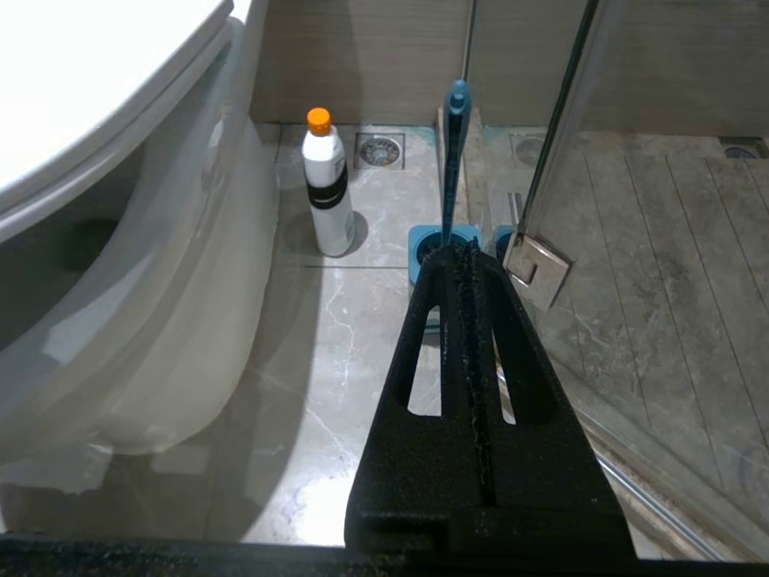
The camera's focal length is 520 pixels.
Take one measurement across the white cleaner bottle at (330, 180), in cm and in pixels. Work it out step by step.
Actual size: about 5.5 cm
Edge pixels: (308, 184), (346, 179)
Apparent size = sqrt((346 - 308)^2 + (184 - 179)^2) = 38 px
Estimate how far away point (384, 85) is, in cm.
92.5
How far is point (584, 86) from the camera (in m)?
0.355
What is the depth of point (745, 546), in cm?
59.5
